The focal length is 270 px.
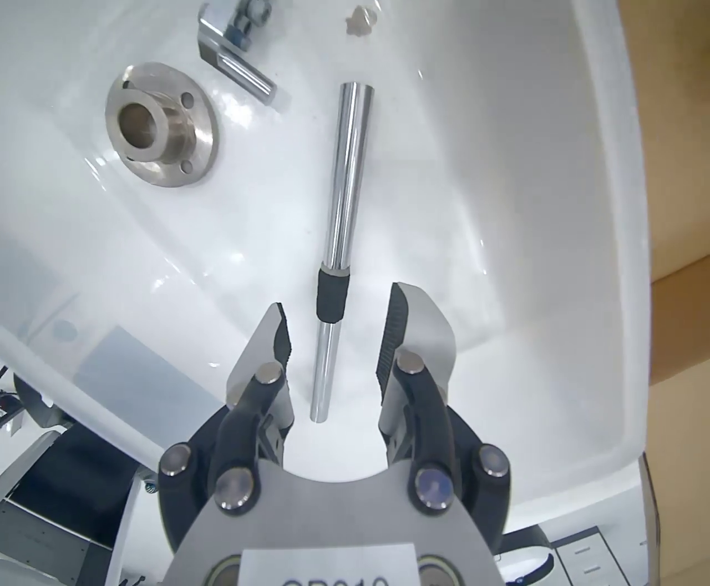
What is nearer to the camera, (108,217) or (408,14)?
(408,14)

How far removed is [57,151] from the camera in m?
0.143

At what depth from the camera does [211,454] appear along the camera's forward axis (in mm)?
71

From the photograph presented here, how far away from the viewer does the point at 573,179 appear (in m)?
0.151

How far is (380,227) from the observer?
167 mm

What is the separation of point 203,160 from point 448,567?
0.593ft

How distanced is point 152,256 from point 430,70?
0.646 feet

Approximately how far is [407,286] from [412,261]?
0.226 ft

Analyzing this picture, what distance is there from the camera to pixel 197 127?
5.45 inches

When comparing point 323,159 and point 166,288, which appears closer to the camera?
point 323,159

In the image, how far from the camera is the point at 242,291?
189mm

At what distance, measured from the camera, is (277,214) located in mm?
164

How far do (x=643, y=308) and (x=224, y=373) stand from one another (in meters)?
0.319

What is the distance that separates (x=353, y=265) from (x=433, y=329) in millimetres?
92

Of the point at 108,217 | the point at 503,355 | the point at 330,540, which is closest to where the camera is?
the point at 330,540

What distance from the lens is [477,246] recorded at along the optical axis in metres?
0.170

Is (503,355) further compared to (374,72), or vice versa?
(503,355)

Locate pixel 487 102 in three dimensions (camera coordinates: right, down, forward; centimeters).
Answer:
(7.2, -9.5, 13.3)

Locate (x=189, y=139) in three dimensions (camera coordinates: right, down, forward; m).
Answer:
(-0.083, -0.076, 0.136)

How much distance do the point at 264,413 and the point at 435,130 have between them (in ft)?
0.498

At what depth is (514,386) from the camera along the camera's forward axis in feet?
0.736

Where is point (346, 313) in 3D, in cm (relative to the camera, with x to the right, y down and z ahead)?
(-0.1, 2.1, 19.8)

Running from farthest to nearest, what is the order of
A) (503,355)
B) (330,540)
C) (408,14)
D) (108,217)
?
(503,355) > (108,217) > (408,14) > (330,540)
